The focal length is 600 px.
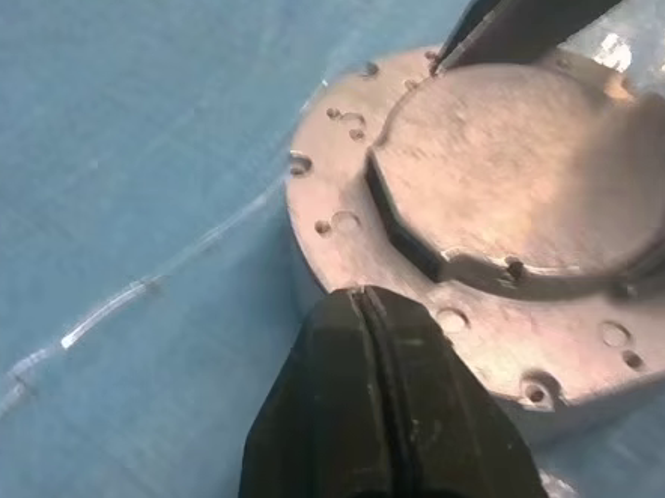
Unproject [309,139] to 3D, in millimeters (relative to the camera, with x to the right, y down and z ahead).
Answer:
(-5, -25, 134)

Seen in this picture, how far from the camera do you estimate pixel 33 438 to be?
0.410 feet

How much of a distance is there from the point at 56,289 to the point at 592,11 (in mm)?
149

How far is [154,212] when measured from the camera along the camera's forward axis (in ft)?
0.531

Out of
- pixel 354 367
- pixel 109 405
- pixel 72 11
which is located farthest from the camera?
pixel 72 11

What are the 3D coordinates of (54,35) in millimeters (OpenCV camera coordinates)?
(-99, -77, 204)

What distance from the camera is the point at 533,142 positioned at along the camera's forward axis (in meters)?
0.122

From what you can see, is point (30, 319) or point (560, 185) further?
point (30, 319)

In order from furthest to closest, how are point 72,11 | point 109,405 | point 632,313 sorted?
point 72,11 → point 109,405 → point 632,313

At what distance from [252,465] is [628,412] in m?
0.104

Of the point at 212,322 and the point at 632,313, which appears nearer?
the point at 632,313

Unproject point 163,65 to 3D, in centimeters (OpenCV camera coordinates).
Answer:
(-5.7, -6.2, 19.7)

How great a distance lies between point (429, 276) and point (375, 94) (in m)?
0.050

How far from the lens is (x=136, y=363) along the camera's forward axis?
136mm

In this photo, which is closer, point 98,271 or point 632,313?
point 632,313

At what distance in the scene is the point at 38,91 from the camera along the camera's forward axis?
188mm

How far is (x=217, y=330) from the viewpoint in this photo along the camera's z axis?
0.142m

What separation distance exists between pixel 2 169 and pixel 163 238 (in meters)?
0.058

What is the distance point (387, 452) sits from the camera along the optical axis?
0.061 meters

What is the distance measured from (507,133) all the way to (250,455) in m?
0.088

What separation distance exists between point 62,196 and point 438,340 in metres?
0.127

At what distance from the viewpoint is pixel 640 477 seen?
0.412ft

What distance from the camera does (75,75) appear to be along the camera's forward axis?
0.632ft
